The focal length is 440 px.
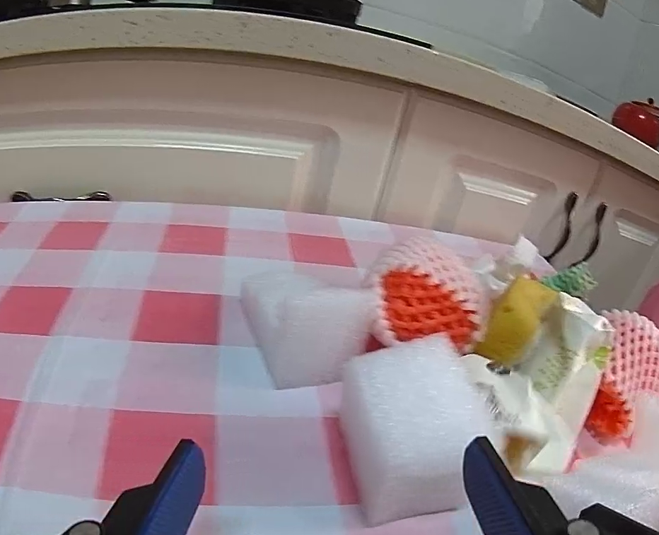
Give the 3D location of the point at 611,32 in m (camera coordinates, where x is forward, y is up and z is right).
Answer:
(0.911, 0.704, 0.777)

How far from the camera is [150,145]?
41.6cm

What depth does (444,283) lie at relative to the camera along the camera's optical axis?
0.776ft

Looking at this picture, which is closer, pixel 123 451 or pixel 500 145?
pixel 123 451

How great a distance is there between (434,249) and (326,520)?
16.4cm

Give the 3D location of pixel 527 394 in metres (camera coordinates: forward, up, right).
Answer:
(0.204, -0.063, 0.104)

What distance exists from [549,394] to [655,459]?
2.91 inches

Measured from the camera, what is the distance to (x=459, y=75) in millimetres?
397

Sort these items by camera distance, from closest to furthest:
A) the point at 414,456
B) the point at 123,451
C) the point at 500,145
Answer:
the point at 414,456 < the point at 123,451 < the point at 500,145

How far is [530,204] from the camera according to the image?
524 millimetres

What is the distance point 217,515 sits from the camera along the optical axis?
0.538ft

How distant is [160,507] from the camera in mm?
79

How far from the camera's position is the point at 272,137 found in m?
0.439

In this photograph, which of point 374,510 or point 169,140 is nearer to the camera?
point 374,510

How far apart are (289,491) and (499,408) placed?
0.355ft

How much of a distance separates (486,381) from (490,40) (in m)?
1.008

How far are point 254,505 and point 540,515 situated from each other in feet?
0.456

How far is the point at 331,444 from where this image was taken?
213mm

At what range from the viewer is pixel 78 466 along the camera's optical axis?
0.544 ft

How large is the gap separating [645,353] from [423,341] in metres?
0.185

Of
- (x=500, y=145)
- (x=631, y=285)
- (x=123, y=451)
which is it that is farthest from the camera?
(x=631, y=285)

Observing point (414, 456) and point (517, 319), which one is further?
point (517, 319)

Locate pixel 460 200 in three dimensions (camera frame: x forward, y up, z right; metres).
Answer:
(0.507, 0.084, 0.157)
